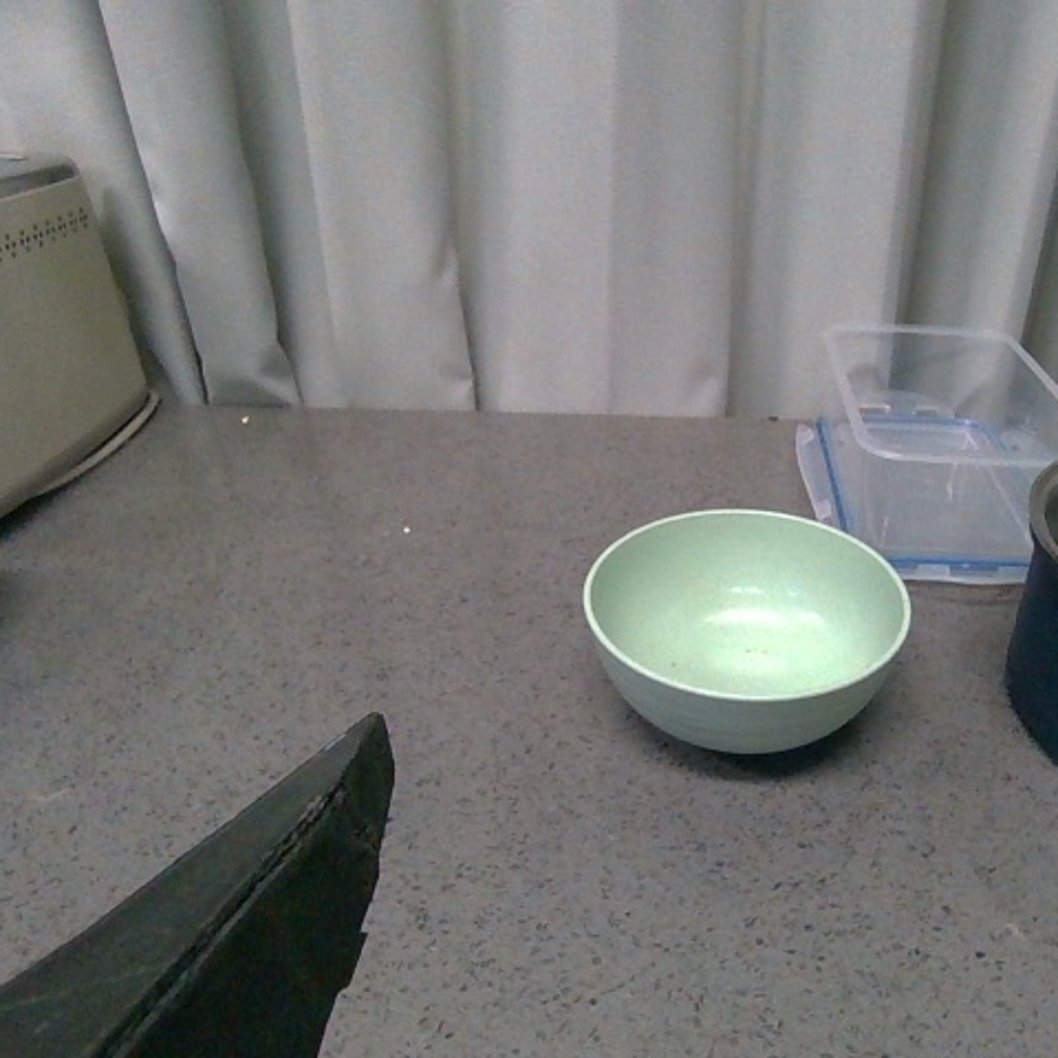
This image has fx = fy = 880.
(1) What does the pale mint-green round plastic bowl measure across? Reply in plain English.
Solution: Around 0.131 m across.
